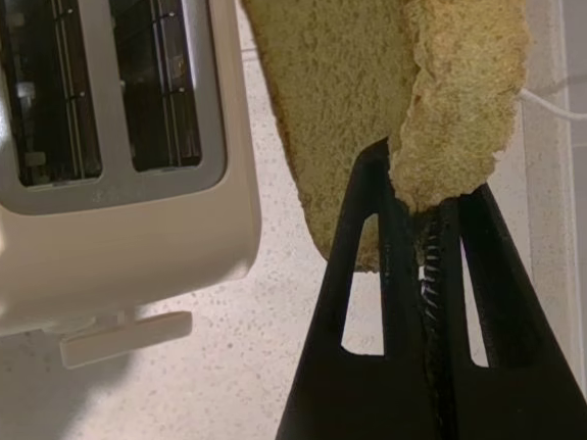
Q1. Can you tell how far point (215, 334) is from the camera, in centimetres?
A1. It's about 46.4 cm away.

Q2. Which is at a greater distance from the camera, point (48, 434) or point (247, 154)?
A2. Point (48, 434) is the farther one.

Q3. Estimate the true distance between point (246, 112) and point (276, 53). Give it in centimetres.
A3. roughly 13.2 cm

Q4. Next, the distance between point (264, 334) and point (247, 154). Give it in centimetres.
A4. Looks like 22.6 cm.

